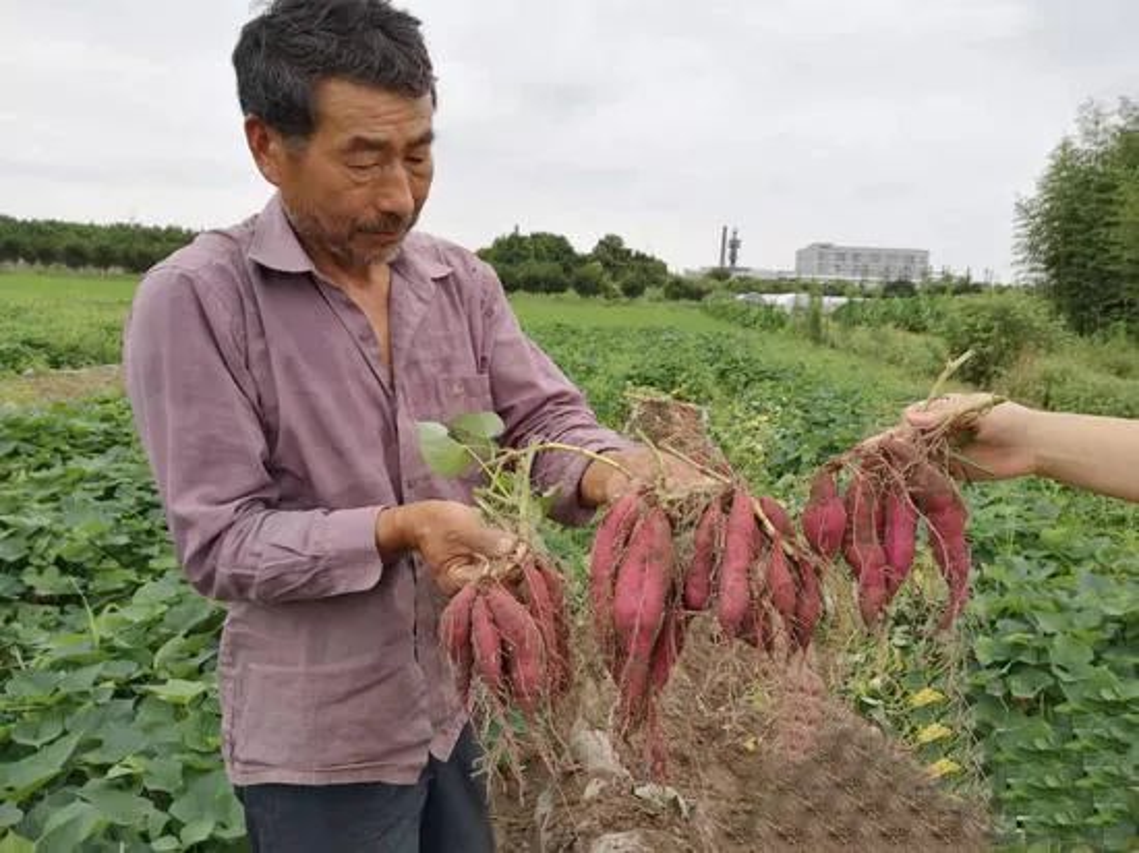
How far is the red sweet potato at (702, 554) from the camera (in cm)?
183.7
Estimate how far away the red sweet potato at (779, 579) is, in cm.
184.1
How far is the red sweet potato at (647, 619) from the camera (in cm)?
180.4
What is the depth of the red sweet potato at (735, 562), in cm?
177.8
